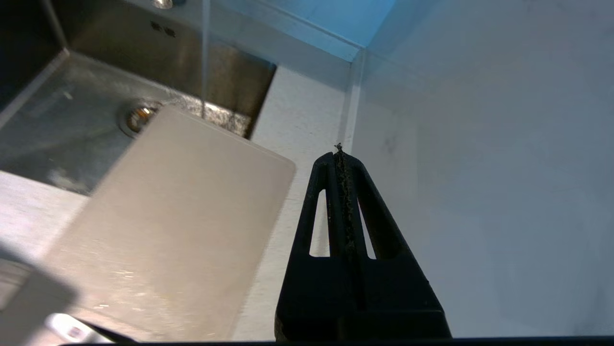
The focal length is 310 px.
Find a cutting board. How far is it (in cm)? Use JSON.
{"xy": [156, 253], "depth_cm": 41.9}
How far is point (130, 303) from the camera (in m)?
0.38
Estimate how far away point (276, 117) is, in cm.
74.5
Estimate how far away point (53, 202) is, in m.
0.41
